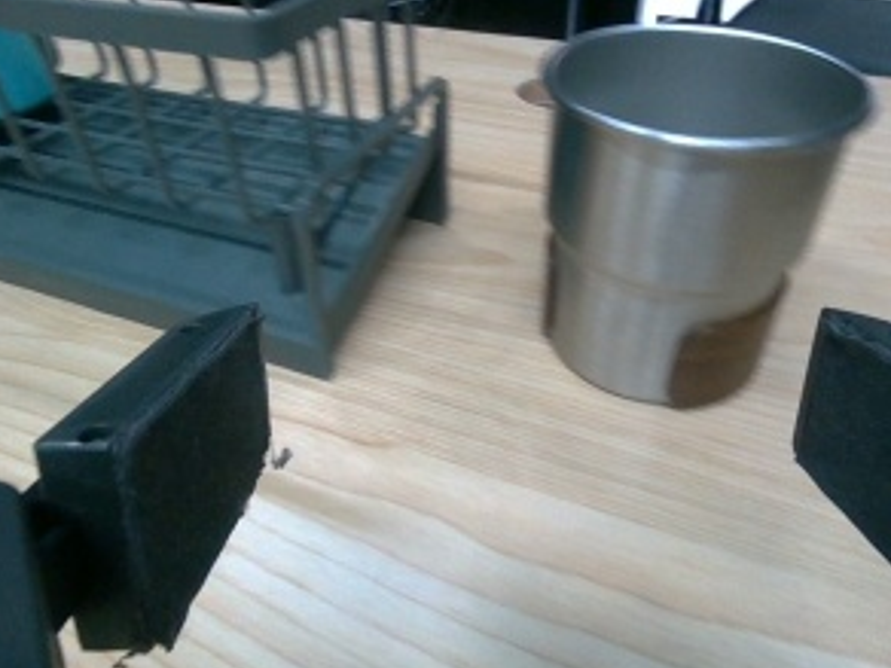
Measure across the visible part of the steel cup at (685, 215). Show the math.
Actual size ≈ 6.4 cm
Edge pixels: (547, 215), (819, 215)
Apparent size = 819 − 547 = 272 px
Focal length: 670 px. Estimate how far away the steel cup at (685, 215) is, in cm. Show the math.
Depth = focal length × actual size ÷ apparent size = 670 × 6.4 ÷ 272 = 15.8 cm
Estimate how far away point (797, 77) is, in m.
0.178
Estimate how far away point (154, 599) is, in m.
0.066
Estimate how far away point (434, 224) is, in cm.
26.7
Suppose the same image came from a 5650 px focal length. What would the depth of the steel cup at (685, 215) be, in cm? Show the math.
Depth = focal length × actual size ÷ apparent size = 5650 × 6.4 ÷ 272 = 132.9 cm
